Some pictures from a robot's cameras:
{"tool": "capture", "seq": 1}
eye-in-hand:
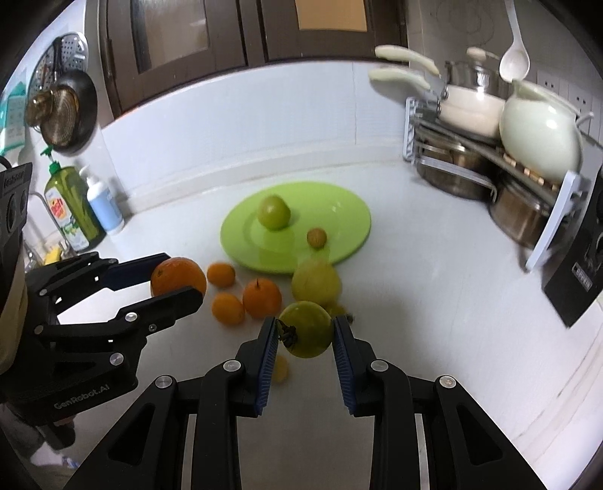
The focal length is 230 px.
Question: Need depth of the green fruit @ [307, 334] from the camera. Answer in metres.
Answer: 0.10 metres

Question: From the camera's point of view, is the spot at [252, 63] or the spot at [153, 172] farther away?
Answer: the spot at [153, 172]

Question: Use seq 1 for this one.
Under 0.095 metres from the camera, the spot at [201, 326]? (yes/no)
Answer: no

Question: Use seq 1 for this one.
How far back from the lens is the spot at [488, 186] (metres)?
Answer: 0.30 metres

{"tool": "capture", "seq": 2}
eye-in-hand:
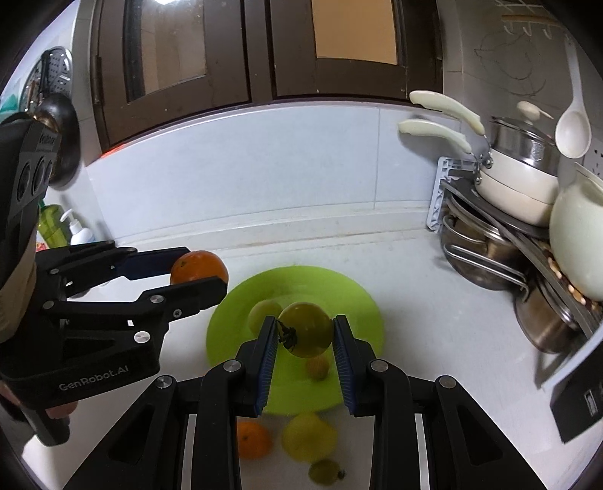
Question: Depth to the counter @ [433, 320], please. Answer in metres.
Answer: 0.28 metres

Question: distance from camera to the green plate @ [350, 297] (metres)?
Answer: 0.31 metres

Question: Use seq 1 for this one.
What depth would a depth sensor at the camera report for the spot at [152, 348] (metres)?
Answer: 0.21 metres

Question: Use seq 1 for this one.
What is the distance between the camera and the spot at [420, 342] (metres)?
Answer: 0.20 metres

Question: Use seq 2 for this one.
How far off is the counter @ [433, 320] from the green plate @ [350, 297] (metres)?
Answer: 0.13 metres

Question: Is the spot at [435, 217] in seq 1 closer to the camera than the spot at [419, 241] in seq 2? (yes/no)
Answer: yes

